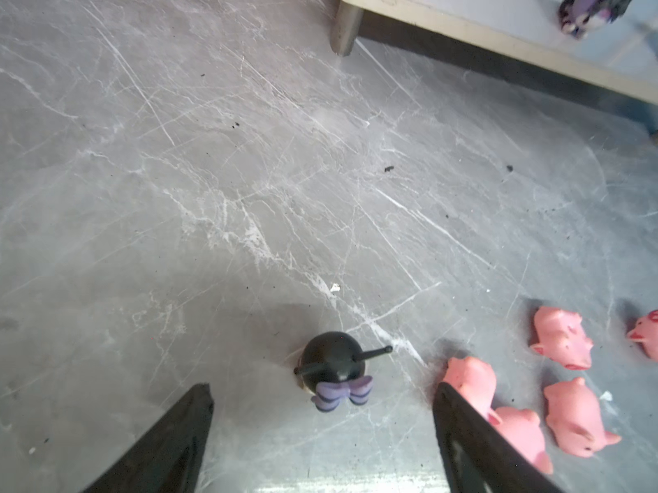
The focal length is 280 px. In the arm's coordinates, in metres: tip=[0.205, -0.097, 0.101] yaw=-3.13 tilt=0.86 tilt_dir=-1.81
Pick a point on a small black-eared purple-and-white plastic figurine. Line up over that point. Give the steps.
Small black-eared purple-and-white plastic figurine: pixel (330, 370)
Where the gripper would land: (280, 378)
Offset right in the picture ≈ 0.019 m
Offset up in the picture ≈ 0.007 m
Picture right, in the arm's axes = (cos(yaw), sin(yaw)) = (cos(-3.13), sin(-3.13)) = (-1.000, -0.012)
Picture up, in the arm's axes = (-sin(yaw), cos(yaw)) = (0.012, -1.000)
Move = offset right · picture right + offset up · picture up = 0.019 · (-1.000, -0.012) + 0.007 · (0.012, -1.000) = (-0.019, -0.007) m
New position = tip + move = (0.205, -0.097) + (-0.019, -0.007) = (0.186, -0.104) m
Length of the move = √((-0.019)² + (-0.007)²) = 0.02025 m
Already lined up (within 0.02 m)? 0.02025 ≥ 0.02, so no
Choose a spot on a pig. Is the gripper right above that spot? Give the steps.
Pig: pixel (574, 420)
Where the gripper would land: (280, 378)
Offset right in the picture ≈ 0.204 m
Offset up in the picture ≈ -0.029 m
Picture right, in the arm's axes = (cos(yaw), sin(yaw)) = (cos(-3.13), sin(-3.13)) = (-1.000, -0.012)
Picture up, in the arm's axes = (-sin(yaw), cos(yaw)) = (0.012, -1.000)
Move = offset right · picture right + offset up · picture up = 0.204 · (-1.000, -0.012) + (-0.029) · (0.012, -1.000) = (-0.204, 0.027) m
New position = tip + move = (0.205, -0.097) + (-0.204, 0.027) = (0.001, -0.070) m
Length of the move = √((-0.204)² + 0.027²) = 0.206 m
Lined up (within 0.02 m)? 0.206 ≥ 0.02, so no
